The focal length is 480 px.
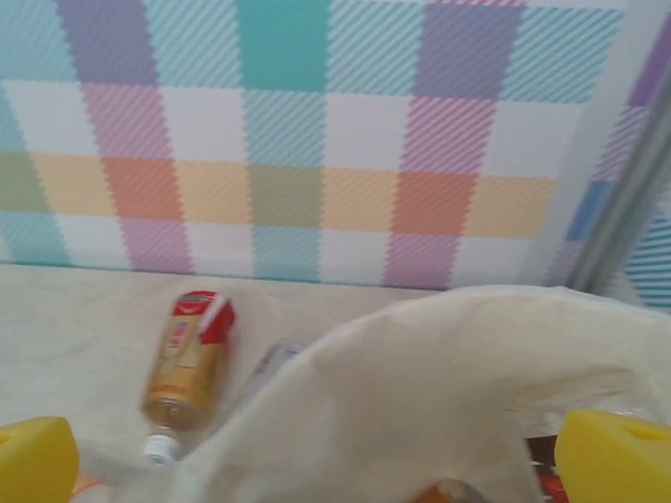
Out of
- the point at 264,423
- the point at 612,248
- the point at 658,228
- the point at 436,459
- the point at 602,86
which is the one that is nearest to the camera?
the point at 264,423

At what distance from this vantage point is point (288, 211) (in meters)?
0.592

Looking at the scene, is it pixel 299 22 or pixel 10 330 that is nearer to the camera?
pixel 299 22

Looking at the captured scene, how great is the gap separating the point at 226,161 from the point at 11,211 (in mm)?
307

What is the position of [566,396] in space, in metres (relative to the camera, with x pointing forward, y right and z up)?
(0.240, 0.112, -0.071)

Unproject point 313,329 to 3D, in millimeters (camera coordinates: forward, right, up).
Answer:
(583, -27, -94)

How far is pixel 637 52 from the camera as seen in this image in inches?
18.36

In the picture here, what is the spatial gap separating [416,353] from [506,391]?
0.199 ft

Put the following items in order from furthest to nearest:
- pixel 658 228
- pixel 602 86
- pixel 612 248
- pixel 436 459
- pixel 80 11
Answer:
pixel 612 248, pixel 658 228, pixel 602 86, pixel 80 11, pixel 436 459

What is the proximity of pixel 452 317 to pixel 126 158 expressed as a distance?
1.531 feet

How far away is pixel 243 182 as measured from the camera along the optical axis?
56.6cm

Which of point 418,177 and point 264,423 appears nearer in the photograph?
point 264,423

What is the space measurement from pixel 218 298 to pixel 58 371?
0.197m

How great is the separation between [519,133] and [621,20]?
0.417 feet

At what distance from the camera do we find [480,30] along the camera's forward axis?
0.455 metres

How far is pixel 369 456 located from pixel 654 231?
0.444 metres

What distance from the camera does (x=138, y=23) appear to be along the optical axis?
455 millimetres

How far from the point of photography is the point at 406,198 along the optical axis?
0.577 m

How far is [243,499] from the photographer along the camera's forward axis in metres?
0.169

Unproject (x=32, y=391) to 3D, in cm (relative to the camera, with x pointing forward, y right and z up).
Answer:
(49.2, -32.4, -15.0)

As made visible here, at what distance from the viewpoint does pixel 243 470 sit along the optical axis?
16.2cm

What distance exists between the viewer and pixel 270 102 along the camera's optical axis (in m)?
0.504

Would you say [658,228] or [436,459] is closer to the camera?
[436,459]
